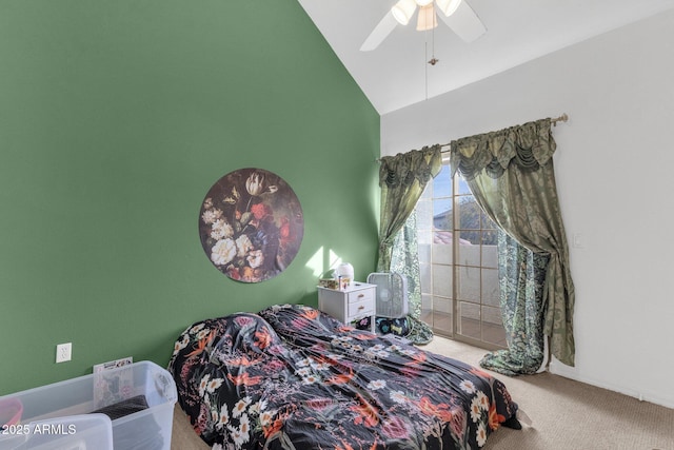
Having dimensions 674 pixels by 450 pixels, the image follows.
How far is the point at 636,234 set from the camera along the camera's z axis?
230cm

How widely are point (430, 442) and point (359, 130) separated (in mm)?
3285

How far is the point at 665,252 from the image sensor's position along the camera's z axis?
7.19 feet

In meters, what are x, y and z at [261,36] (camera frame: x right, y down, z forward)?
(-0.73, -1.82, 2.97)

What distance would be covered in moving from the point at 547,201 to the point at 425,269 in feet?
4.94

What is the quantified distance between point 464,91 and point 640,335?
2.62 meters

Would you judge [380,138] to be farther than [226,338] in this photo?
Yes

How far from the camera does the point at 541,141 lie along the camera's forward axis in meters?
2.66

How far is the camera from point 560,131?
2643 millimetres

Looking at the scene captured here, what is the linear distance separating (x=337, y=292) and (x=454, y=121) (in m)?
2.23

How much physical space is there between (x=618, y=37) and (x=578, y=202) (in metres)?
1.29

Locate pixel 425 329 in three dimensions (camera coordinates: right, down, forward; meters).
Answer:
(1.02, 1.20, 3.53)

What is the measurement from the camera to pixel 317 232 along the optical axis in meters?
3.37

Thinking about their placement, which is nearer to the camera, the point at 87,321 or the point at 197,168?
the point at 87,321

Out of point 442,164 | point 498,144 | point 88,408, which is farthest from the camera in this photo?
point 442,164

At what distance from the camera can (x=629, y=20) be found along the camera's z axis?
7.67ft

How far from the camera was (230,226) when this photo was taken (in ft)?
8.86

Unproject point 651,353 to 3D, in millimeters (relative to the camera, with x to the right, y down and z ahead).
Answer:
(2295, 938, 2242)

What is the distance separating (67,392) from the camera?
1864mm

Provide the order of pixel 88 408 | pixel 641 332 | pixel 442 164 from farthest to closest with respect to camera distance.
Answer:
pixel 442 164 > pixel 641 332 > pixel 88 408

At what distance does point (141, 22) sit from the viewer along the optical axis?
2.31 meters

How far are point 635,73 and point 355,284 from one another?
115 inches
